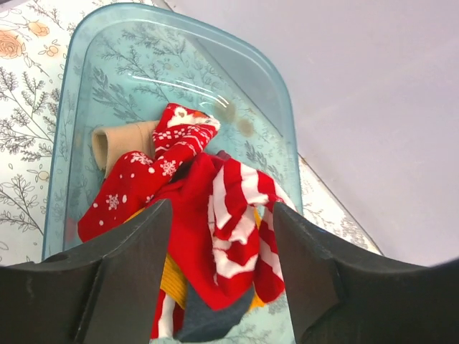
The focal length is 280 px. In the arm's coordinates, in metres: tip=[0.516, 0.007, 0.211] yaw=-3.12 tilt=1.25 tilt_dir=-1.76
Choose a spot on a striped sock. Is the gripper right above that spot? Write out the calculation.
Striped sock: at (240, 216)
Where the gripper would land: (130, 237)
Offset right in the image ≈ 0.048 m
Offset up in the image ≈ 0.008 m
Image right, in the arm's axes = (cos(yaw), sin(yaw)) = (cos(-3.12), sin(-3.12)) = (-1.000, -0.022)
Image up, in the arm's axes = (-sin(yaw), cos(yaw)) = (0.022, -1.000)
Move = offset right × image right + offset up × image up = 0.048 × (-1.000, -0.022) + 0.008 × (0.022, -1.000) = (-0.048, -0.009) m
Target = tip + move = (0.516, 0.007) + (-0.048, -0.009) = (0.468, -0.002) m
Distance to move = √((-0.048)² + (-0.009)²) = 0.049 m
Lined up (within 0.02 m)? 0.049 ≥ 0.02, so no
